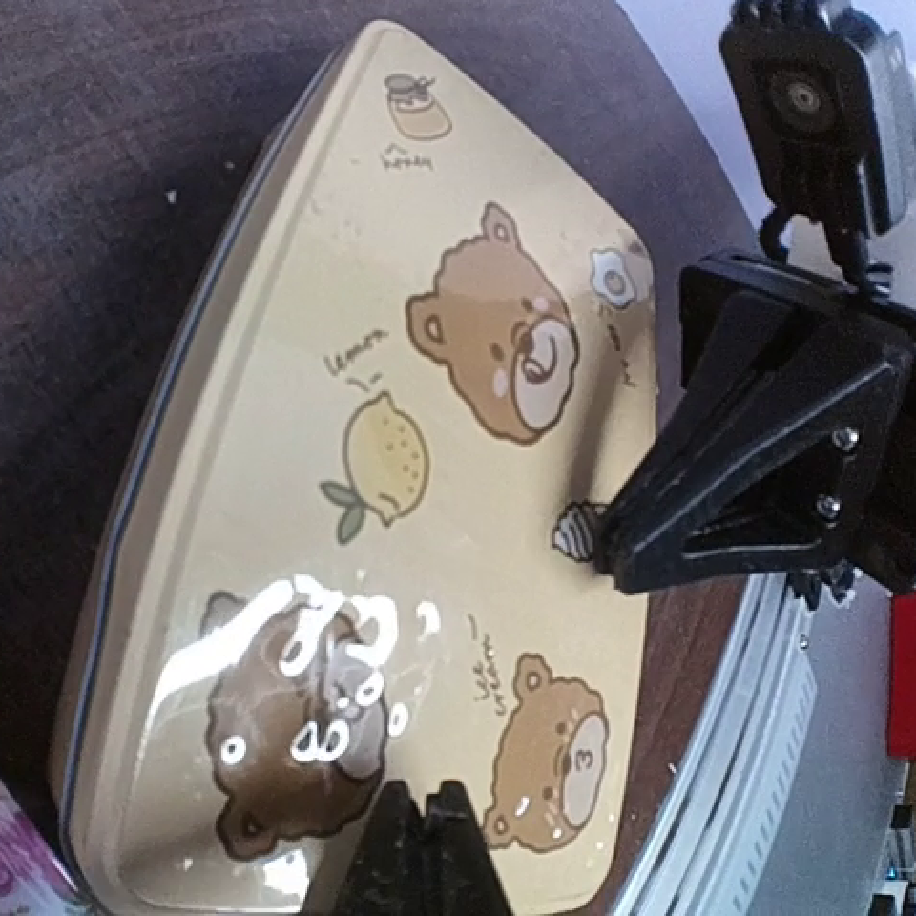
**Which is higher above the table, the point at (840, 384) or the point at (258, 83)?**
point at (840, 384)

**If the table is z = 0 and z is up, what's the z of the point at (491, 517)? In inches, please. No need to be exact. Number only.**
2

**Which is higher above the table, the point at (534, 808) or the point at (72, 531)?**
point at (534, 808)

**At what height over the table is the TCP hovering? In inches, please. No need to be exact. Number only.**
2

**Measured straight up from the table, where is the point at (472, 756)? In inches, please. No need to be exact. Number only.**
2

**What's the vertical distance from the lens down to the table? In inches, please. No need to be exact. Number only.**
5

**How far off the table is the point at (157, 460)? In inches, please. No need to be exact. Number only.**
2

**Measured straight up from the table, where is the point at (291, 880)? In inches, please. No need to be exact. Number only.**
2

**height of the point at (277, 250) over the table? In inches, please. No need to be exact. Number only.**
2

